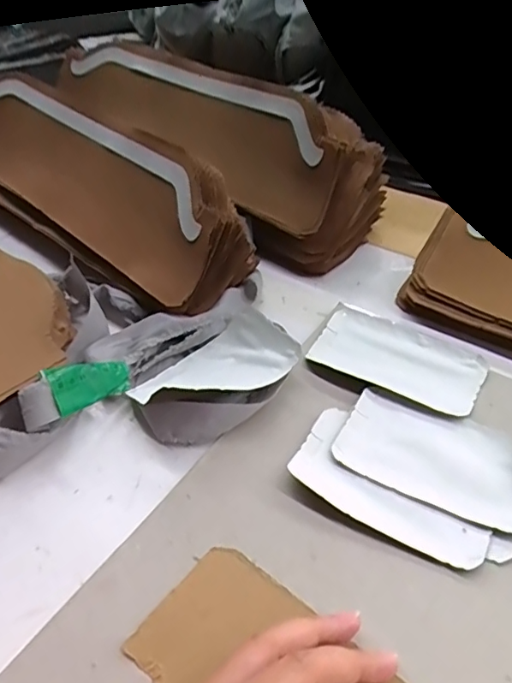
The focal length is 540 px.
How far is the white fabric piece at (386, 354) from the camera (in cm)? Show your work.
Edges: (324, 327), (480, 391)
Physical span ≈ 12.2 cm
Span in pixels = sqrt((480 - 324)^2 + (391 - 327)^2) = 169 px
Distance from the camera = focal length * physical span / span in pixels = 540 * 12.2 / 169 = 39.0 cm
